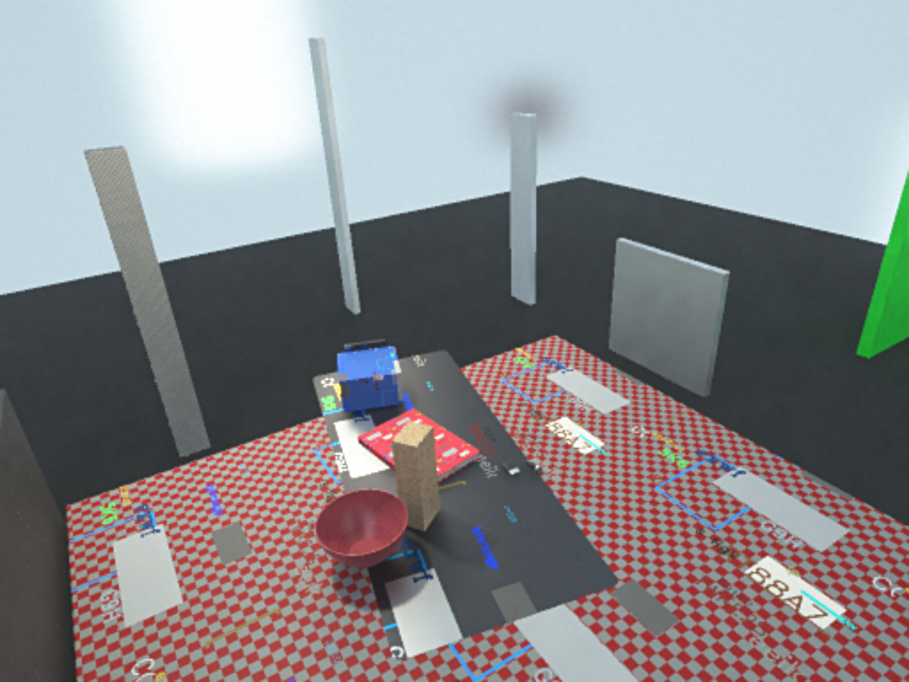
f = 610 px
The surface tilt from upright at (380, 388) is 0°.
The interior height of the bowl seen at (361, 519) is 0.056 m.
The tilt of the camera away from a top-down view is 63°.
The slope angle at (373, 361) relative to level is 0°.
